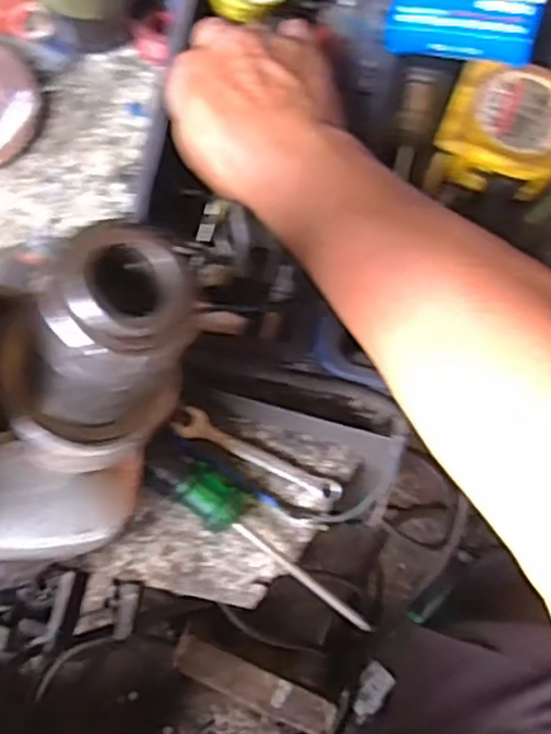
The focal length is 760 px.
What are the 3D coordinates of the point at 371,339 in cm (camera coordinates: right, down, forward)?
(4.3, -1.2, 34.2)

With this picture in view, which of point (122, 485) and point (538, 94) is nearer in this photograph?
point (122, 485)

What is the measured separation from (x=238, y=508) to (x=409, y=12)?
1.013 ft

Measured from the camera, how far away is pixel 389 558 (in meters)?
0.774

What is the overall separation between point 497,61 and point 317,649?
20.31 inches

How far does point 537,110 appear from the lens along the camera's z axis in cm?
43.1

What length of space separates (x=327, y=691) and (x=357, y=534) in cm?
15.3

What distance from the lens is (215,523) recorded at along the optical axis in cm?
45.0

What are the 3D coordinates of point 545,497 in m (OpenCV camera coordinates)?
(0.102, 0.050, 0.293)

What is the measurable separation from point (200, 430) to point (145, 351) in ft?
1.017

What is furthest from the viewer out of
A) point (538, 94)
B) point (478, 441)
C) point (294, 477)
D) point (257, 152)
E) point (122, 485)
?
point (294, 477)

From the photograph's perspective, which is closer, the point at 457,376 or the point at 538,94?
the point at 457,376

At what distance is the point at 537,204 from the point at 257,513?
247 mm

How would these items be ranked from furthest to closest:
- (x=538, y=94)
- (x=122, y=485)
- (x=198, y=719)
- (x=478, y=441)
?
(x=198, y=719) > (x=538, y=94) > (x=478, y=441) > (x=122, y=485)

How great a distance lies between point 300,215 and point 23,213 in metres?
0.219

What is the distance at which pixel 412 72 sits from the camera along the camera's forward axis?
1.525 ft

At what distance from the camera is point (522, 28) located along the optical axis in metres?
0.426

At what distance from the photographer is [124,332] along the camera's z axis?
0.171 m

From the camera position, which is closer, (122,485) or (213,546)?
(122,485)

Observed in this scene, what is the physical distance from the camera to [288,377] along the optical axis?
0.438 m

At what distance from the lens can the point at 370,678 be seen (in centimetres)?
75.0

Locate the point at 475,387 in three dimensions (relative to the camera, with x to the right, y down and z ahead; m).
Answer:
(0.079, 0.008, 0.305)

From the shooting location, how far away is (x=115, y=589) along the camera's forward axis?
0.461 metres
